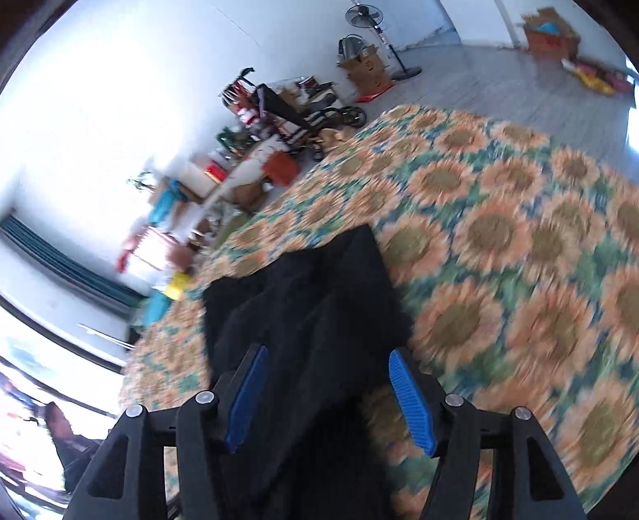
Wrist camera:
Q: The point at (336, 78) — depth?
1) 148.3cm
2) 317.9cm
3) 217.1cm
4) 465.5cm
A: 3) 217.1cm
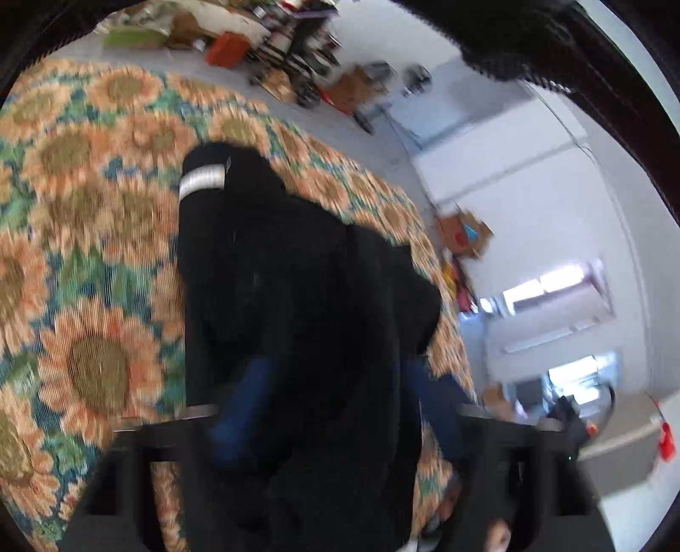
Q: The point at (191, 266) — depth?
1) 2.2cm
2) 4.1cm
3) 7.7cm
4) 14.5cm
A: 4) 14.5cm
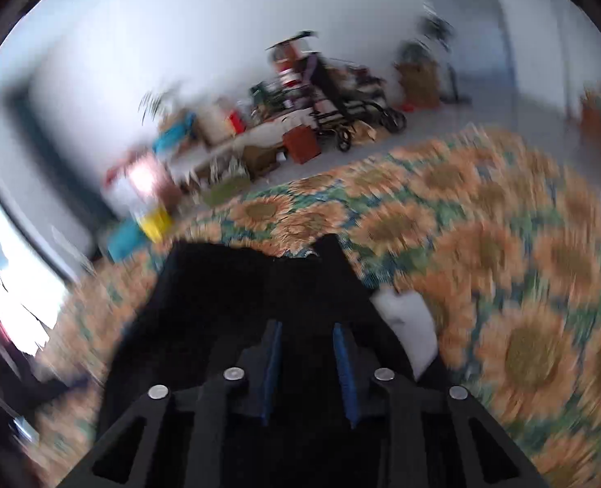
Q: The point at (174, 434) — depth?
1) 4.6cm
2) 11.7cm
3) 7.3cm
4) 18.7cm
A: 1) 4.6cm
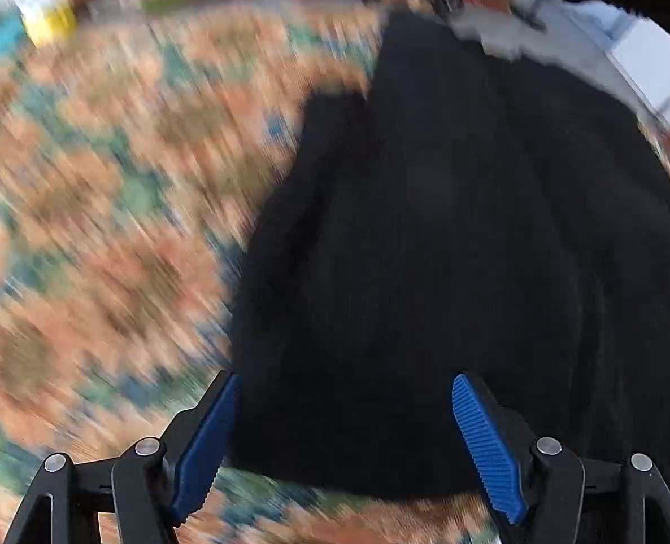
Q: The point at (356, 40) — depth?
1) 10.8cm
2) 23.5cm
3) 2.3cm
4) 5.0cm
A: 2) 23.5cm
